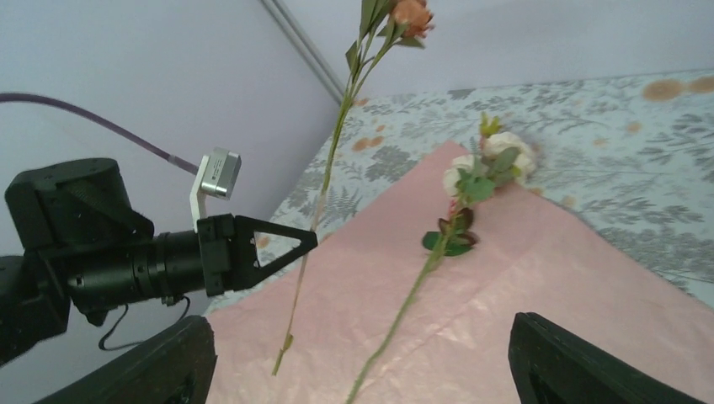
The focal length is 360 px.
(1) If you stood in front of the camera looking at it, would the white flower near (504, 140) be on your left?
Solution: yes
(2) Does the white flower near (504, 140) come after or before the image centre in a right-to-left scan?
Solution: before
